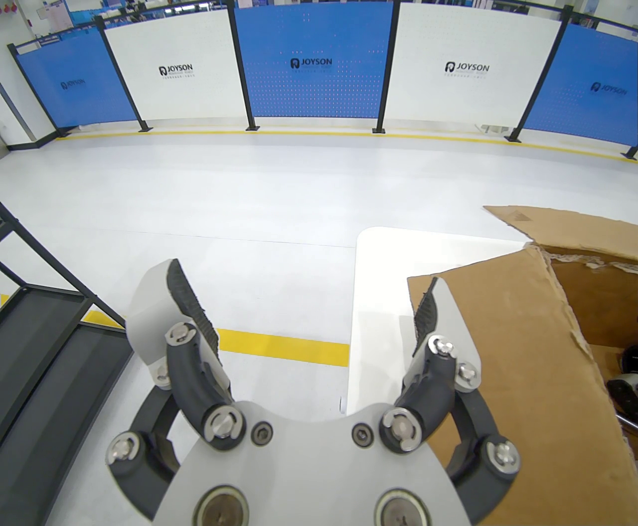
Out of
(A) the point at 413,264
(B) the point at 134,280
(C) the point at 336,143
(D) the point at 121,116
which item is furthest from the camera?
(D) the point at 121,116

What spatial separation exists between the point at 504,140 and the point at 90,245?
3.940 metres

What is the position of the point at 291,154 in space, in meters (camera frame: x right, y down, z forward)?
(-0.172, -1.108, 2.298)

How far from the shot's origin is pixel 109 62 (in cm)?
242.6

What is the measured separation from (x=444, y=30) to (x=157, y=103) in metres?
3.112

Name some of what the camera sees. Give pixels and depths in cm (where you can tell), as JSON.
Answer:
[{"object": "pale grey floor", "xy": [199, 189], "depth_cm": 190.8}, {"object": "black rack", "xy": [40, 339]}]

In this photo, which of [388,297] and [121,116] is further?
[121,116]

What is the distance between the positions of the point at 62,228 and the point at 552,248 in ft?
8.170

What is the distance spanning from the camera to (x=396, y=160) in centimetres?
218.6

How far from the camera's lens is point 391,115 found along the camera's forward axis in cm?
251.0

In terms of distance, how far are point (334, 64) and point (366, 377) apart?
290.1 centimetres

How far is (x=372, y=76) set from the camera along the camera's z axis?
89.89 inches

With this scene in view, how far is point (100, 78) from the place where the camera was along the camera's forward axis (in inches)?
100.58

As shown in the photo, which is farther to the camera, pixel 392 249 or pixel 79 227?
pixel 79 227

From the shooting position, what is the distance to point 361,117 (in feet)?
8.394

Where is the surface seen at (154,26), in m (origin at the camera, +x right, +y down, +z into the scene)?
(-1.556, -2.434, 2.164)

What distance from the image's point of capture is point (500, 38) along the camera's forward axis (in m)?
1.902

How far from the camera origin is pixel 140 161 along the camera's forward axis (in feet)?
7.494
